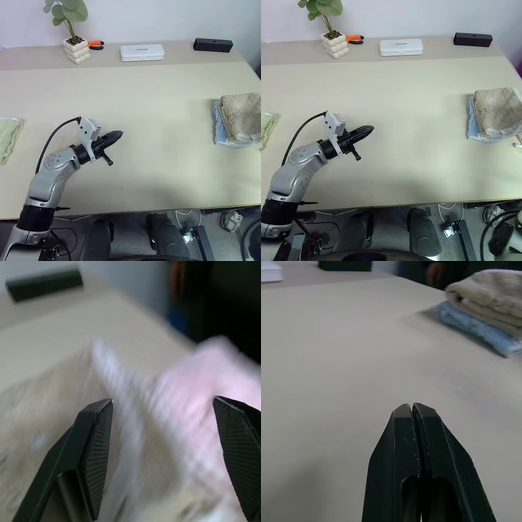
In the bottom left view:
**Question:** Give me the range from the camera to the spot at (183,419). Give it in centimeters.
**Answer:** 17.5

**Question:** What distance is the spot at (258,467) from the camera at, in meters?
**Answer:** 0.064

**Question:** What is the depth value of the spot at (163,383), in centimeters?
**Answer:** 21.2

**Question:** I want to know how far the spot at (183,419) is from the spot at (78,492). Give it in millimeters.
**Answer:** 127

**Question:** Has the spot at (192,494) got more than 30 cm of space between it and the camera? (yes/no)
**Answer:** no

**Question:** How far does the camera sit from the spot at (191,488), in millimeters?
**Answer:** 169

